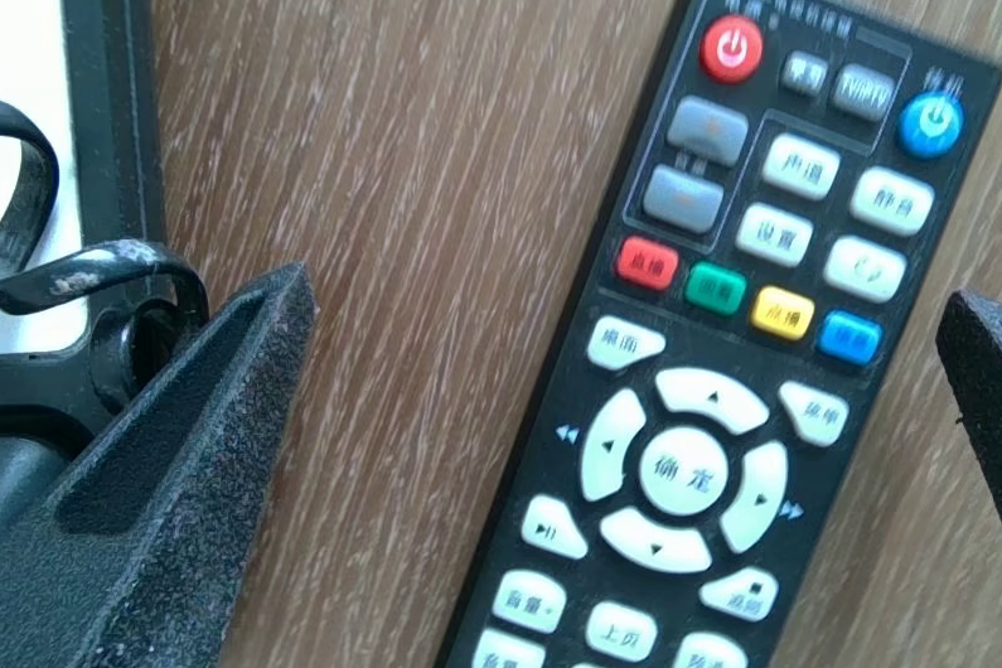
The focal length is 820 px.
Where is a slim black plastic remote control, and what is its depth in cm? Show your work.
Pixel: (716, 369)
Opposite edges: (548, 349), (849, 464)
Size in pixels = √((849 - 548)² + (464 - 349)²) = 322 px
True size ≈ 5.3 cm
Depth = focal length × true size / size in pixels = 820 × 5.3 / 322 = 13.5 cm
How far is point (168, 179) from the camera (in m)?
0.14
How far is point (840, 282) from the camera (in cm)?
13.1
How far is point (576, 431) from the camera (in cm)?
13.4
